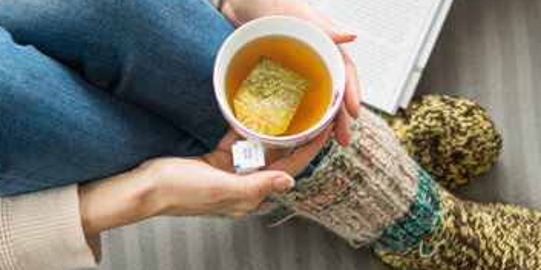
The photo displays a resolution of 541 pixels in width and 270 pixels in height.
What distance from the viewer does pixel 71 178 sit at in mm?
653

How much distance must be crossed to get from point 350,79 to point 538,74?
0.54 metres

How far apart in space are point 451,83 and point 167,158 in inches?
21.7

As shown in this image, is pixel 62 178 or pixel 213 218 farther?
pixel 213 218

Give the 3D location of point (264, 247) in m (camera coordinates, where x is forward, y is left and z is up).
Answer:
(0.99, 0.01, -0.16)

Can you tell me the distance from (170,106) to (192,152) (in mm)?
68

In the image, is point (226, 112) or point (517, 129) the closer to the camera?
point (226, 112)

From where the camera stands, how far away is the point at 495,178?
1.05m

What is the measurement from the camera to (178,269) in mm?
975

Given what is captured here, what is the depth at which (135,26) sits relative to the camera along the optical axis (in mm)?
643

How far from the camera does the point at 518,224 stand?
0.98 meters

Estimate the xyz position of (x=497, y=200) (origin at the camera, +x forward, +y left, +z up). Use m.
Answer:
(1.05, -0.34, -0.10)

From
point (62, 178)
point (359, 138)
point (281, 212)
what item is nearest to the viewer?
point (62, 178)

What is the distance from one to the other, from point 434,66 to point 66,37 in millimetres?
613

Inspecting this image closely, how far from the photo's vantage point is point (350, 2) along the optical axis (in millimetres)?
1006

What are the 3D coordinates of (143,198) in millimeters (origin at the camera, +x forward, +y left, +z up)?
(650, 124, -62)

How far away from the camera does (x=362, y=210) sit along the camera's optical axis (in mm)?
822

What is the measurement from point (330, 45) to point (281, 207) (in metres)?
0.37

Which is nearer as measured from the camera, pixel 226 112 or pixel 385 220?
pixel 226 112

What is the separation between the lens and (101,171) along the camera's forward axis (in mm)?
667

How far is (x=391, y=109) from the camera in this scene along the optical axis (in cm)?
98

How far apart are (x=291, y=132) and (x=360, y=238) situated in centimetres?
31

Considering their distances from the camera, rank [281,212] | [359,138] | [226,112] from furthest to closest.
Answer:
[281,212] > [359,138] > [226,112]
